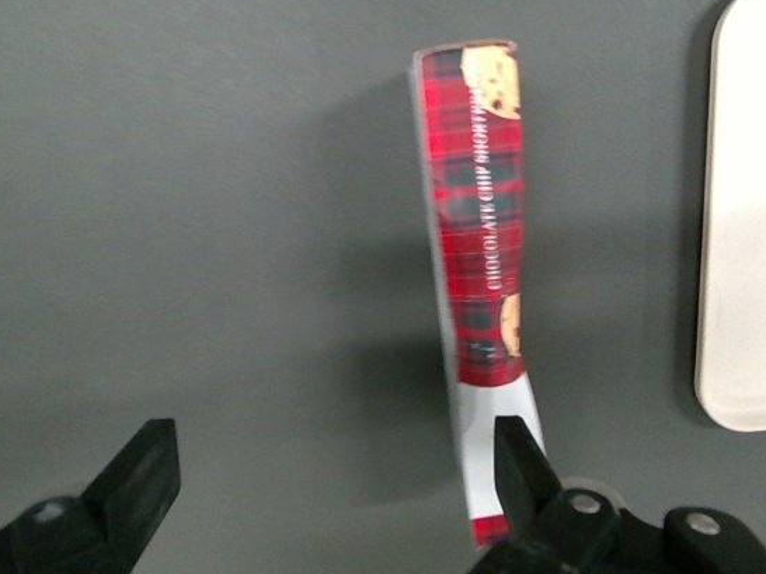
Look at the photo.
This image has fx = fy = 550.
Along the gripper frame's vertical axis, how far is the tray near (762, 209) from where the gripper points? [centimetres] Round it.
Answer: Up: 5 cm
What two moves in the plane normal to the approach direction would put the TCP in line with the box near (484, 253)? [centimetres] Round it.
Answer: Right: 6 cm and up: 4 cm
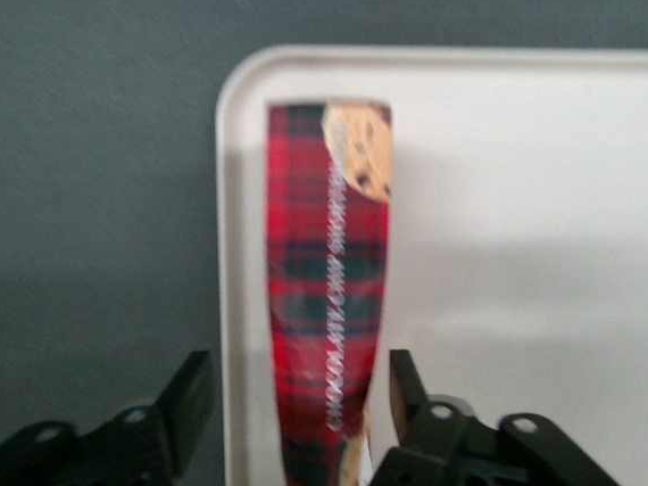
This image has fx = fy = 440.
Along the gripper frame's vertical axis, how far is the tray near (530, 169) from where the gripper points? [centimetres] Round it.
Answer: Up: 7 cm
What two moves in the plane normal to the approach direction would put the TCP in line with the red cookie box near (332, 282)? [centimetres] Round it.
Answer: Right: 1 cm and up: 4 cm
